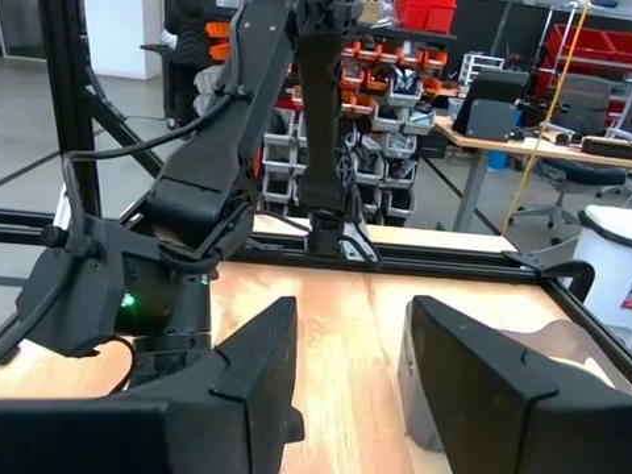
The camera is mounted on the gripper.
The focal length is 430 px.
the surface at [622, 263] distance from viewpoint: 1.75 metres
the surface at [12, 354] rearward offset from the surface at [238, 387]: 0.37 metres
the surface at [548, 167] camera distance: 3.03 metres
the surface at [86, 88] depth (from camera): 0.54 metres
the surface at [408, 116] range from camera: 2.13 metres
lens-to-surface at [381, 163] distance: 2.28 metres
distance the surface at [548, 167] to the surface at [86, 88]: 3.18 metres
